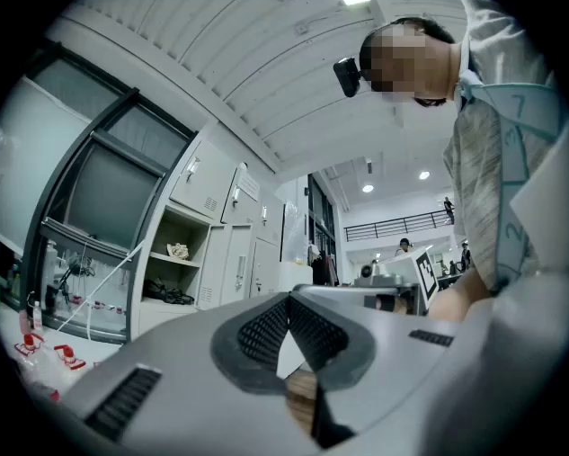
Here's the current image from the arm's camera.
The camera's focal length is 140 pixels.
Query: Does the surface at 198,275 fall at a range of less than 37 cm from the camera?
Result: No
